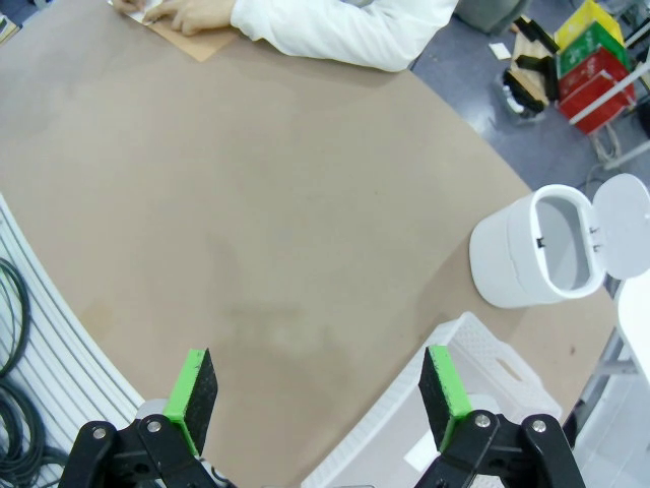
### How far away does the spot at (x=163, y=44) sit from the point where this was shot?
18.6 in from the camera.

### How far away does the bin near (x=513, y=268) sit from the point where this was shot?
15.2 in from the camera.

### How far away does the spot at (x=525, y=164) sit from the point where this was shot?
64.2 in from the camera.

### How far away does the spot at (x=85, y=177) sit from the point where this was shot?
16.3 in from the camera.

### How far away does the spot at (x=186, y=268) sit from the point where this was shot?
16.4 in from the camera.

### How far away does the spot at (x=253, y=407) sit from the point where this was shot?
15.6 in from the camera.

